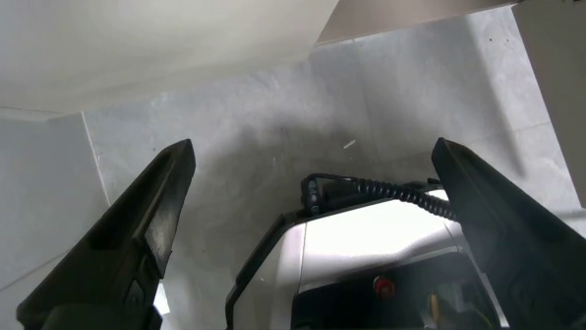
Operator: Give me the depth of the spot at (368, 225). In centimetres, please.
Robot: 43.6 cm
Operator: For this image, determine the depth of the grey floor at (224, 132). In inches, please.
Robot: 24.7 in
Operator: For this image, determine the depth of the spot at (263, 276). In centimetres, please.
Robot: 44.1 cm
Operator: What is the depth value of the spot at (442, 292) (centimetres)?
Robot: 45.1 cm
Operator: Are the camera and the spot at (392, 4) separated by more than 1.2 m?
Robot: no
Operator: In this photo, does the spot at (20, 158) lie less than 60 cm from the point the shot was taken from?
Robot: yes
